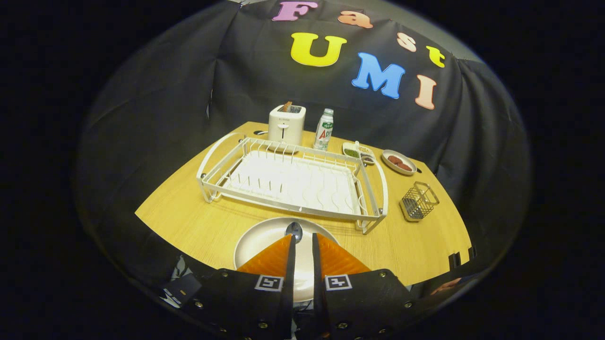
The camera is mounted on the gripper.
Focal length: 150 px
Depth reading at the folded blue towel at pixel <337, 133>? I can't answer that: there isn't a folded blue towel in the photo.
